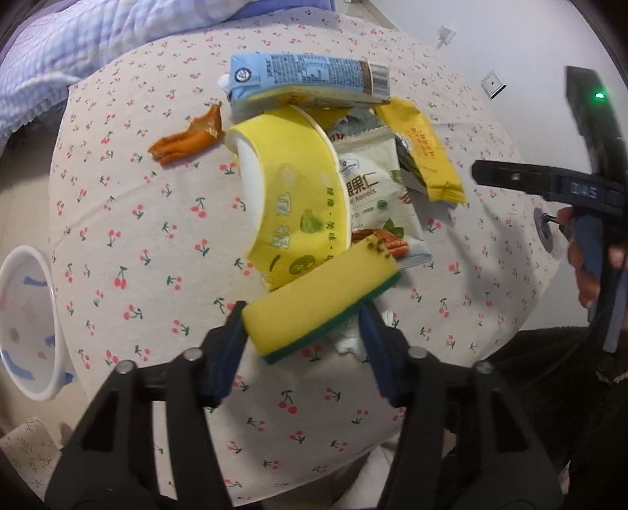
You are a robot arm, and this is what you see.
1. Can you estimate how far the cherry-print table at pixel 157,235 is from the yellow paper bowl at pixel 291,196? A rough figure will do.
0.11 m
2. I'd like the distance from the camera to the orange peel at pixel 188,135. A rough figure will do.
0.17 m
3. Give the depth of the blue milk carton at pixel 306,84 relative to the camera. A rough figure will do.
0.13 m
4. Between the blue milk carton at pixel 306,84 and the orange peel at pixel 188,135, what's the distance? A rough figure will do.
0.11 m
